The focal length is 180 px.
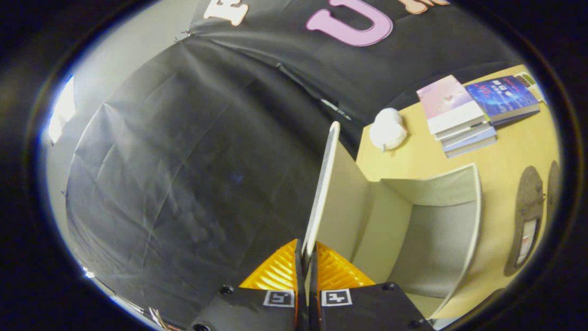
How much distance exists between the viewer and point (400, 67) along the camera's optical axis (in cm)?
54.4

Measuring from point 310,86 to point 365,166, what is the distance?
533 millimetres

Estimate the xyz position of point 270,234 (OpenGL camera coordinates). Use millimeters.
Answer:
(-95, -308, -638)

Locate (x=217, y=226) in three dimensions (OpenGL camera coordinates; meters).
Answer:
(-0.278, -0.242, -0.550)

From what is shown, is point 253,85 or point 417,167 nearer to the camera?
point 417,167

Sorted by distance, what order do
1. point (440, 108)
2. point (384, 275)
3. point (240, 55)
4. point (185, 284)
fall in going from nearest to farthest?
1. point (384, 275)
2. point (440, 108)
3. point (185, 284)
4. point (240, 55)

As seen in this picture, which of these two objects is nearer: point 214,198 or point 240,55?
point 214,198

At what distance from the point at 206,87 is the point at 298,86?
44.7cm

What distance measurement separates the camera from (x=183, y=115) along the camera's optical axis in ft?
1.870

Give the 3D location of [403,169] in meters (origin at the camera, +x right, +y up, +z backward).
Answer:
(0.343, -0.010, -0.478)

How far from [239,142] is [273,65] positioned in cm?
50.2

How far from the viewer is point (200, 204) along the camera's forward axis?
1.778 feet

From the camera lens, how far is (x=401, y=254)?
0.941 feet

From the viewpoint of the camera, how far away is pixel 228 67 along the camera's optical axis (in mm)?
677

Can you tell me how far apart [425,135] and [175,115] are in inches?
35.75

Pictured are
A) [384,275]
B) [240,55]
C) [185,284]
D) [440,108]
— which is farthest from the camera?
[240,55]

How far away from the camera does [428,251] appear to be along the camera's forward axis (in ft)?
0.769

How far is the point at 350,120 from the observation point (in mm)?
889

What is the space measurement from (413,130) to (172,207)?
90.9 cm

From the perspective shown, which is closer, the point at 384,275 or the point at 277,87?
the point at 384,275

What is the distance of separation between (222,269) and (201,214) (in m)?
0.253

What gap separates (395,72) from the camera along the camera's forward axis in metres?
0.574

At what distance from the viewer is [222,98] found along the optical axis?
64.8 centimetres
